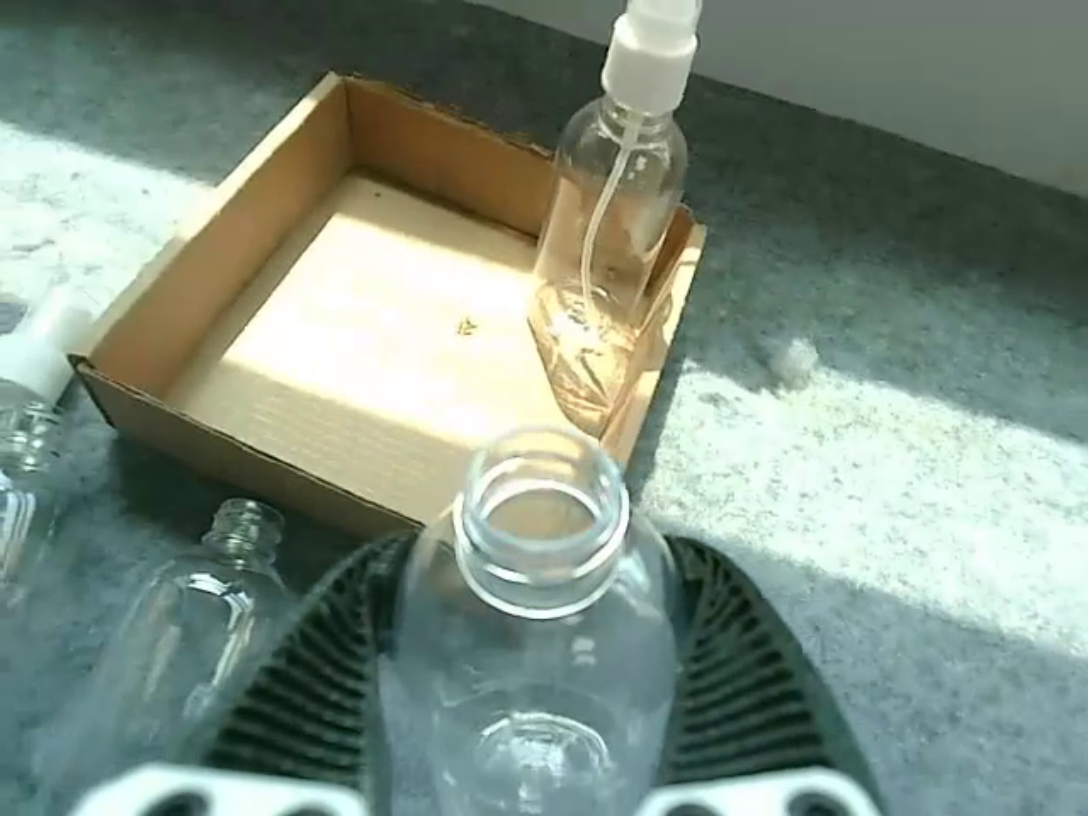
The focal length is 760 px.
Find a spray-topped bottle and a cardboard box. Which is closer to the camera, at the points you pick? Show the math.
Spray-topped bottle: pixel (36, 373), depth ~ 23.1 cm
Cardboard box: pixel (323, 344), depth ~ 27.4 cm
Compare the depths: 23.1 < 27.4
Closer: spray-topped bottle
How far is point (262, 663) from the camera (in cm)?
9.0
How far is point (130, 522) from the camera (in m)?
0.231
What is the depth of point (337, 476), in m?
0.251
